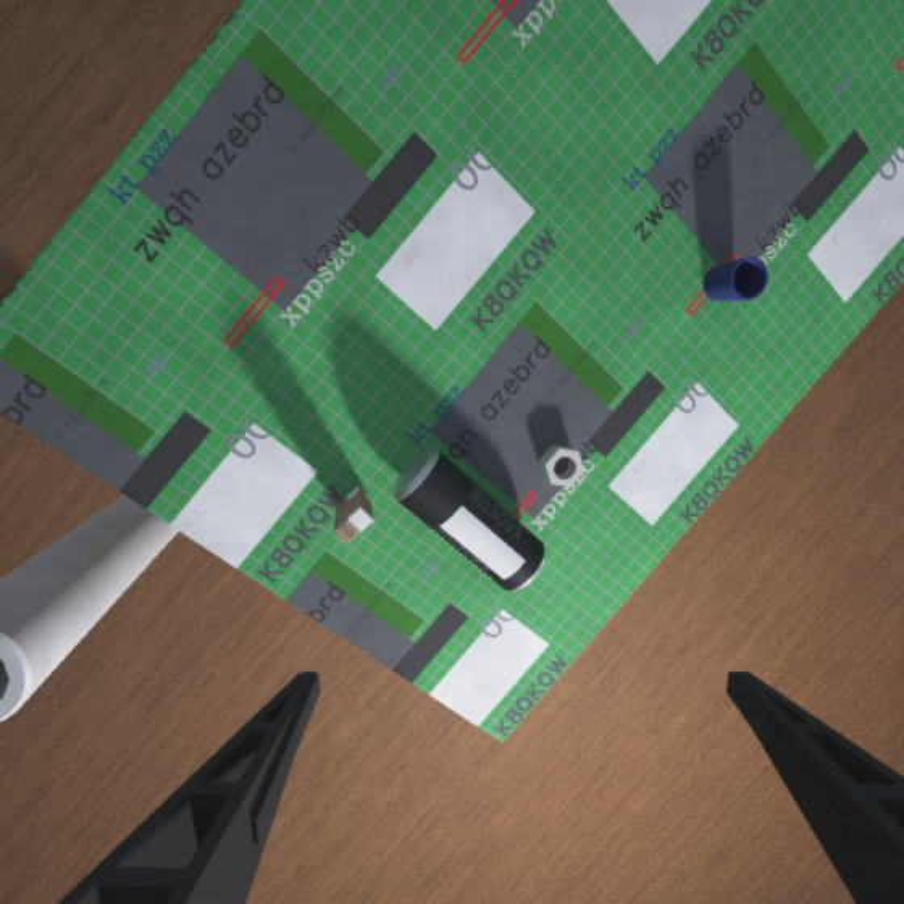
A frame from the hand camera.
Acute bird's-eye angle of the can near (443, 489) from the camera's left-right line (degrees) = 43
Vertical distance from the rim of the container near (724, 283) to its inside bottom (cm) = 3.6
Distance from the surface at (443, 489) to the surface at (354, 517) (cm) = 7.0
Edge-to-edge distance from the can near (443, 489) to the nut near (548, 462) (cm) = 4.3
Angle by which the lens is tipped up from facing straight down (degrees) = 16
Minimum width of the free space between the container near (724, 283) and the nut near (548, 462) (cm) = 18.0
